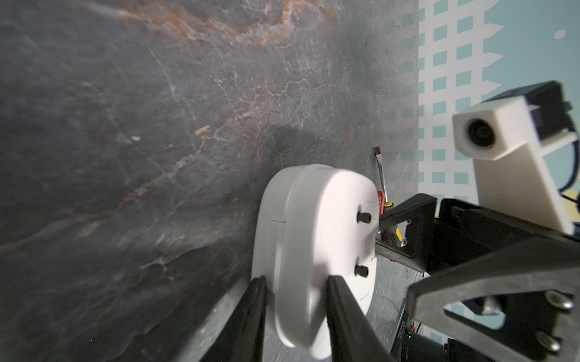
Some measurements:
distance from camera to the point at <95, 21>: 6.0 cm
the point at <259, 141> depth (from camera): 11.1 cm
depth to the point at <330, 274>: 9.5 cm
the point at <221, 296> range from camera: 9.4 cm
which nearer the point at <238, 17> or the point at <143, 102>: the point at <143, 102>
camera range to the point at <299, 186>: 10.2 cm
